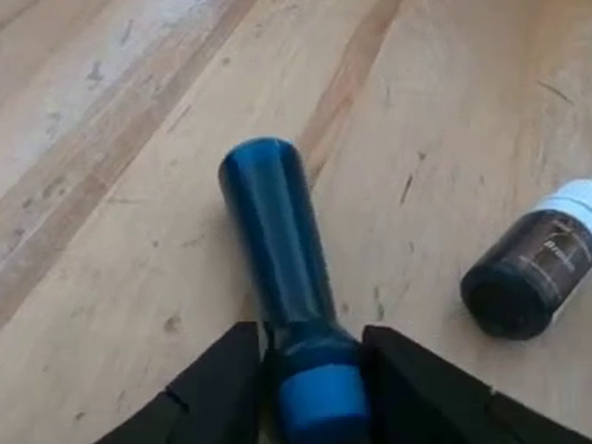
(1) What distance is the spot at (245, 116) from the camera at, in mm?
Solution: About 159 mm.
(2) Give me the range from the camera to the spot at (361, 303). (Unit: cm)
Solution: 12.1 cm.
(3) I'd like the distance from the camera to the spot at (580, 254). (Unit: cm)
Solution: Close to 11.4 cm.
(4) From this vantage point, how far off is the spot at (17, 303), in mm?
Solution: Its depth is about 114 mm.
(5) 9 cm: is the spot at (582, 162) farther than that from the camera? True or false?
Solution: true
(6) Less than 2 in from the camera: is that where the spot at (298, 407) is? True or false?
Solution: false
